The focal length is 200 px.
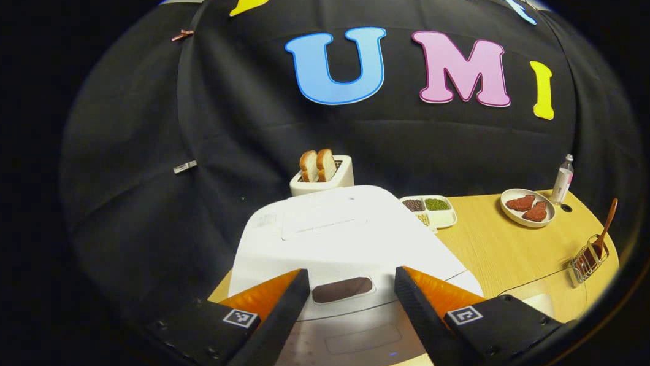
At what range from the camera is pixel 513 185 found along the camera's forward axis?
483 mm

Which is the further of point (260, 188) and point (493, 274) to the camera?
point (260, 188)

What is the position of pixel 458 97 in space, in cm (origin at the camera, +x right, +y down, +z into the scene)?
(40.4, -30.6, 45.0)

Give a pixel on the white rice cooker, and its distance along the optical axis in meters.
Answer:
(345, 239), 0.216 meters

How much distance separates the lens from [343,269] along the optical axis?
17.5 centimetres

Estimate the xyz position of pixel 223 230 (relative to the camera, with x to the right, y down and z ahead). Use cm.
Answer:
(-48.2, 24.9, 81.3)

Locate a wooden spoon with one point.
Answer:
[612,209]

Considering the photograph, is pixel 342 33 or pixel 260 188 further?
pixel 260 188

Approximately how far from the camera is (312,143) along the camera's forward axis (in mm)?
647

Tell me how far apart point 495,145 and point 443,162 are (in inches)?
8.17

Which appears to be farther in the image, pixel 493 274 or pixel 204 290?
pixel 204 290

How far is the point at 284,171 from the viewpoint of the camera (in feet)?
2.39

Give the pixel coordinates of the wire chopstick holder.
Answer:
(588, 261)

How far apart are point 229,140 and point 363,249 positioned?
0.70 meters

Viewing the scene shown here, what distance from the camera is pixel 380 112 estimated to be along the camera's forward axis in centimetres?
54.7

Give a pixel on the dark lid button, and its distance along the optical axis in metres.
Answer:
(342, 289), 0.152 metres

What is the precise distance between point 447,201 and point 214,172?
0.87 meters

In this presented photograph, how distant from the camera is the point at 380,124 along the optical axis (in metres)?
0.56

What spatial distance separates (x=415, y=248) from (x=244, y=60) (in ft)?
2.55

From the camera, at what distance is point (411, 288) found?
0.10m

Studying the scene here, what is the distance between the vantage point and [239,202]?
0.81m
